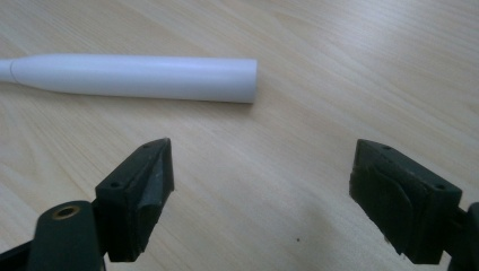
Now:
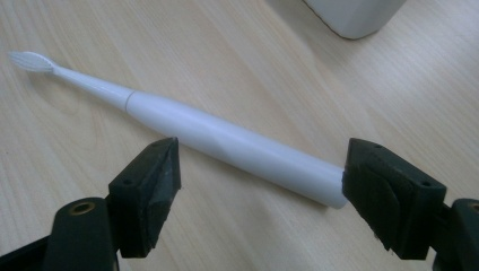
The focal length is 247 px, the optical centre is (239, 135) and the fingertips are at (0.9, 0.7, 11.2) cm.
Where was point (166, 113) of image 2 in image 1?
[54, 67]
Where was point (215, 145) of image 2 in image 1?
[113, 82]
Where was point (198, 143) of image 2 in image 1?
[98, 88]
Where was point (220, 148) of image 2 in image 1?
[120, 83]
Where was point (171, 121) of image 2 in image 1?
[63, 74]
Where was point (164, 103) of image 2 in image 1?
[50, 60]
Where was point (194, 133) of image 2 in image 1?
[88, 76]
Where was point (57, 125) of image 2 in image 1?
out of view
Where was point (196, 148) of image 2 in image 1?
[99, 94]
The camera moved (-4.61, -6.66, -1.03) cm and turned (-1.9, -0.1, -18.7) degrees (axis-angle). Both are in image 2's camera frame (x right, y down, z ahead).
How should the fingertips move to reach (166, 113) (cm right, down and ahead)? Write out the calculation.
In image 1: (54, 67)
Lens distortion: small
Corrected for the turn = (54, 67) rotated by (1.9, 0.1, 18.7) degrees = (85, 2)
Parallax in y = 2 - 113 = -111 px
Pixels from centre = 2 - 135 = -133 px
Depth = (focal length · move down - pixels from centre · move ahead) / parallax = (247 · (-6.66) - (-133) · (-1.03)) / (-111) = (-1645.02 - 136.99) / (-111) = -1782.01 / (-111) = 16.1 cm
Right of the camera = (x - centre x) · depth / focal length = (166 - 239) · 16.1 / 247 = -4.8 cm
Down from the camera = (y - centre y) · depth / focal length = (113 - 135) · 16.1 / 247 = -1.4 cm
Offset = (right, down, depth) - fingertips = (-4.8, -1.4, 16.1) - (0.9, 0.7, 11.2) = (-5.7, -2.1, 4.9) cm
Between the fingers? no
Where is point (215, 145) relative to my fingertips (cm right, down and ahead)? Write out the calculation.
In image 1: (113, 82)
Lens distortion: small
Corrected for the turn = (113, 82) rotated by (1.9, 0.1, 18.7) degrees = (137, 36)
Parallax in y = 36 - 145 = -109 px
Pixels from centre = 36 - 135 = -99 px
Depth = (focal length · move down - pixels from centre · move ahead) / parallax = (247 · (-6.66) - (-99) · (-1.03)) / (-109) = (-1645.02 - 101.97) / (-109) = -1746.99 / (-109) = 16.0 cm
Right of the camera = (x - centre x) · depth / focal length = (215 - 239) · 16.0 / 247 = -1.6 cm
Down from the camera = (y - centre y) · depth / focal length = (145 - 135) · 16.0 / 247 = 0.6 cm
Offset = (right, down, depth) - fingertips = (-1.6, 0.6, 16.0) - (0.9, 0.7, 11.2) = (-2.5, -0.1, 4.8) cm
Between the fingers? no
